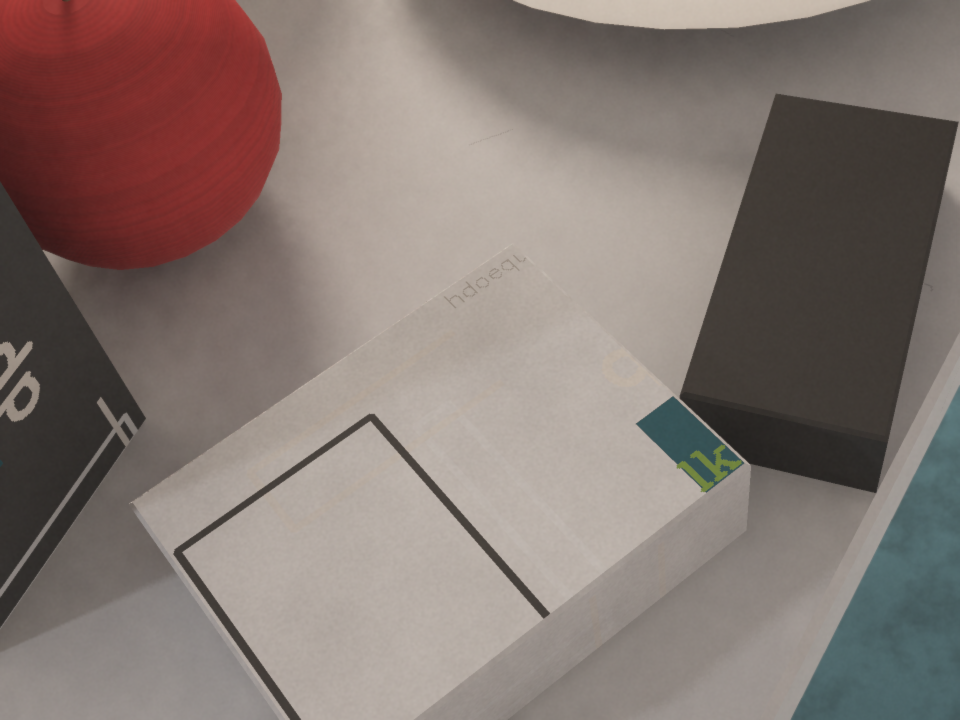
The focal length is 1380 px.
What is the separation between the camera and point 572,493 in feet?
0.807

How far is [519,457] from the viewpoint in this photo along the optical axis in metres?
0.252

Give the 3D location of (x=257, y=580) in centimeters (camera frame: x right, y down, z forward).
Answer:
(-3.9, 3.9, 24.4)

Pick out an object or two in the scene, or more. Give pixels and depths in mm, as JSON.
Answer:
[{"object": "box", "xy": [449, 509], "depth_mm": 247}]

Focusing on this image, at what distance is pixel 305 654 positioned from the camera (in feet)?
0.771

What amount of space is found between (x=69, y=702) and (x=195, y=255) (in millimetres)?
109

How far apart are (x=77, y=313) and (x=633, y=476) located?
0.364 ft

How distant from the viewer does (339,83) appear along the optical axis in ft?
1.152

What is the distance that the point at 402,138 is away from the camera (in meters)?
0.337

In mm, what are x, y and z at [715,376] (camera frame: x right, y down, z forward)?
(45, 3, 263)

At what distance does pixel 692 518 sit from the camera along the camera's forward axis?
24.4 cm

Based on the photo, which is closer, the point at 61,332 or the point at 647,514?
the point at 647,514

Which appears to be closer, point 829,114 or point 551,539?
point 551,539

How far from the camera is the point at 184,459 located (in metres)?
0.293

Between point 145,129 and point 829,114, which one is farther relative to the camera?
point 829,114

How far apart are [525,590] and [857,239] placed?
4.00 inches

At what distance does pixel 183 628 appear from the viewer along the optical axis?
27.0 centimetres

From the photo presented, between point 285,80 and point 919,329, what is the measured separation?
0.170 metres
